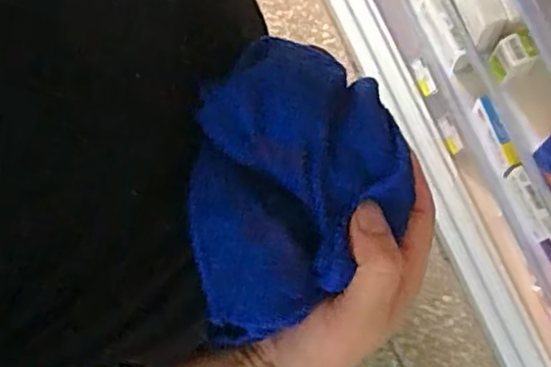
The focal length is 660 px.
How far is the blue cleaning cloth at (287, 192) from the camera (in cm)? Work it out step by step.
Opposite edges: (270, 36), (270, 337)
Actual size ≈ 14.1 cm
Apparent size = 337 - 36 = 301 px
Distance from the camera = focal length × actual size / apparent size = 660 × 14.1 / 301 = 30.9 cm
